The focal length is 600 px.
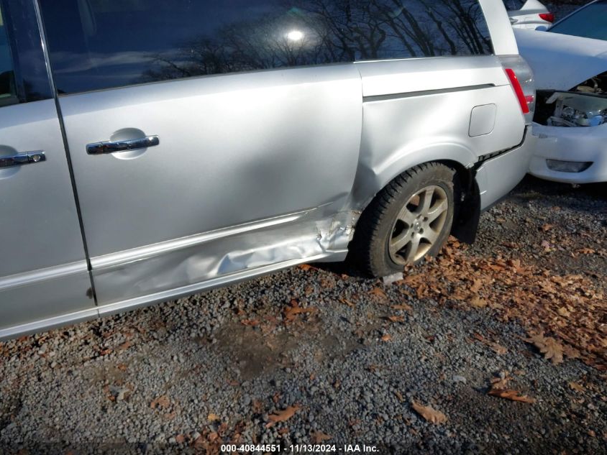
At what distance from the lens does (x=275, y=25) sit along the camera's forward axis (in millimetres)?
2875

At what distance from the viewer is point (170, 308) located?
10.7 ft

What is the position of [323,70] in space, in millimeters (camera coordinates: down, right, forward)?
(-760, 96, 2920)

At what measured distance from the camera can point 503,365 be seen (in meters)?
2.90

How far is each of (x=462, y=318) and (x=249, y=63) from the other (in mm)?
1730

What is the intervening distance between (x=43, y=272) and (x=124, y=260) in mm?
330

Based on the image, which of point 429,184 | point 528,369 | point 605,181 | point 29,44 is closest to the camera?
point 29,44

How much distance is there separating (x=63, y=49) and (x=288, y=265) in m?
1.46

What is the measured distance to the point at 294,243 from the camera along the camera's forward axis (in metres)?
3.14

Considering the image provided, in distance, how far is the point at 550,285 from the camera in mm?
3665

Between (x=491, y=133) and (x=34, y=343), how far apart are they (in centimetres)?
272

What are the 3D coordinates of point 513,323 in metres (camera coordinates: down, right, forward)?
(0.51, 1.12, 3.23)

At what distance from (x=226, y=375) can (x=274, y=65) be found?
1.46 meters

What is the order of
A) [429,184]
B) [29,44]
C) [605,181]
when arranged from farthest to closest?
[605,181] > [429,184] > [29,44]

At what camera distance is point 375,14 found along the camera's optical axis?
317cm

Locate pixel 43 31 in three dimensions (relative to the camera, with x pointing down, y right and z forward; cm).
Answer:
(-78, -104, 242)

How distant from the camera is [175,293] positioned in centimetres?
287

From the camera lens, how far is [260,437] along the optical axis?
245cm

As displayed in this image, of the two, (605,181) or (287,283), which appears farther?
(605,181)

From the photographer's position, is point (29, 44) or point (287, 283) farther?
point (287, 283)

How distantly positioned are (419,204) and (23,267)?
2104 millimetres

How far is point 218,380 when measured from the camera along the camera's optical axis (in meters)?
2.75

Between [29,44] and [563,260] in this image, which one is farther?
[563,260]
